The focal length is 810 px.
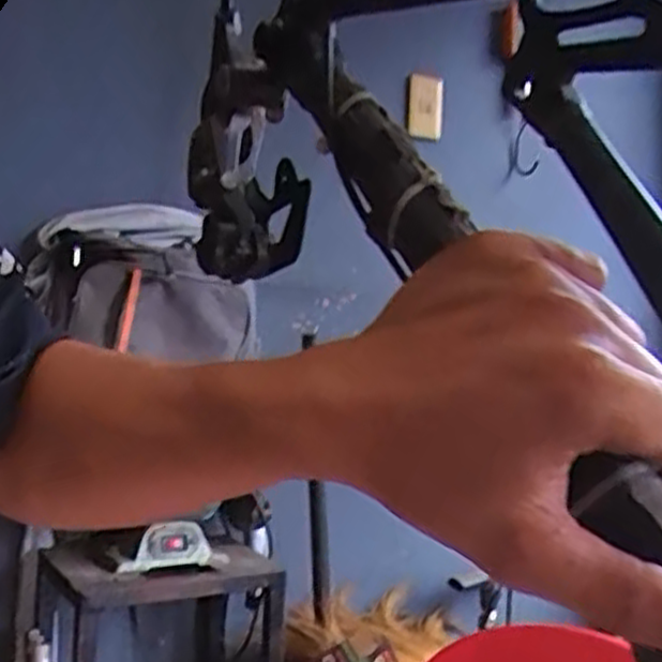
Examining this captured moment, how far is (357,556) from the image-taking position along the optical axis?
5.023ft

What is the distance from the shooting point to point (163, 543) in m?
1.14

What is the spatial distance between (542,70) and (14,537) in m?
1.08

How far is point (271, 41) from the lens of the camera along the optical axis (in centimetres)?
38.1

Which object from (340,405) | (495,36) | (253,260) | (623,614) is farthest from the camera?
(495,36)

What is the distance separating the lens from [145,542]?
3.734 ft

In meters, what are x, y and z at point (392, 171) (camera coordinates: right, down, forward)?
(0.024, -0.063, 0.319)

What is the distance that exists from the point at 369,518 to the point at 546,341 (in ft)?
4.29

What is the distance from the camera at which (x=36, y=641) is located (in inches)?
46.62

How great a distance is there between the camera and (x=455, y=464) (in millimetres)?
241

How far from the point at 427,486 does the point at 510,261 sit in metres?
0.08

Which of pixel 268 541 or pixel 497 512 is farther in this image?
pixel 268 541

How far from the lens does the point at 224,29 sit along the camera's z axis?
1.345ft

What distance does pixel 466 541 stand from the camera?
248mm

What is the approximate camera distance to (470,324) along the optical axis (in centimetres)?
25.1

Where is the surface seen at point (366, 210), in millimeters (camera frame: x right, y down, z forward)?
(15, -51, 341)

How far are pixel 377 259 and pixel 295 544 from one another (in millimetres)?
481

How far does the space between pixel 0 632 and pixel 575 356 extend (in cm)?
121.0

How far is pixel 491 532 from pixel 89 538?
1037 millimetres

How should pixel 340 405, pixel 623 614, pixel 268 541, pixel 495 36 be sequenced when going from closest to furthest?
1. pixel 623 614
2. pixel 340 405
3. pixel 268 541
4. pixel 495 36

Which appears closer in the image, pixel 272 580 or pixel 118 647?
pixel 272 580

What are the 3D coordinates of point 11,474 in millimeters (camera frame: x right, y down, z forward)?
(-150, 67, 381)

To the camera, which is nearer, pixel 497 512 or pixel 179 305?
pixel 497 512
